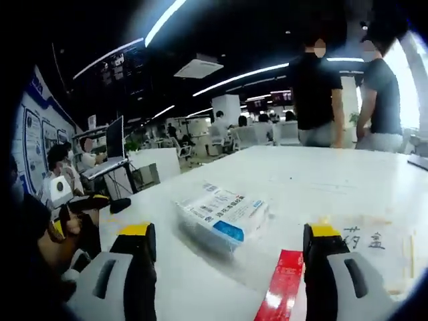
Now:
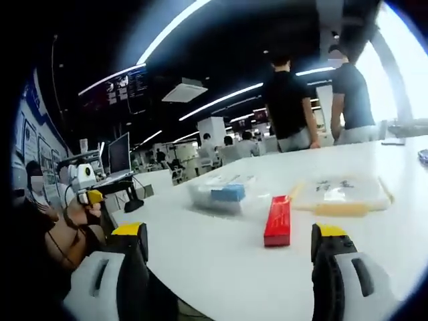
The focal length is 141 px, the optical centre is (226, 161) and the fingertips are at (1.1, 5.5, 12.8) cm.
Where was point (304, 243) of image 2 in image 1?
out of view
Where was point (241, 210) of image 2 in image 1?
[234, 260]
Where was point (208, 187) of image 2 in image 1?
[195, 217]
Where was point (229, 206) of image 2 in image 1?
[218, 249]
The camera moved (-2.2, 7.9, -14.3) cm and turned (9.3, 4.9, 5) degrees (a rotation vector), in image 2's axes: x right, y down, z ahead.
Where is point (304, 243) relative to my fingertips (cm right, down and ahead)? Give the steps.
Match in image 1: out of view, so can't triangulate
Depth by eye ≈ 16.3 cm
Right of the camera ≈ 11.8 cm
Down from the camera ≈ 12.4 cm
Offset = (right, down, depth) - fingertips = (11.8, 12.4, 16.3) - (1.1, 5.5, 12.8) = (10.7, 6.9, 3.5) cm
Between the fingers? no
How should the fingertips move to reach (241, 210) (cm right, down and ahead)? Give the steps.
Match in image 1: (234, 260)
Lens distortion: too large to triangulate
Depth by eye ≈ 31.4 cm
Right of the camera ≈ 3.4 cm
Down from the camera ≈ 11.2 cm
Offset = (right, down, depth) - fingertips = (3.4, 11.2, 31.4) - (1.1, 5.5, 12.8) = (2.3, 5.7, 18.6) cm
Between the fingers? no
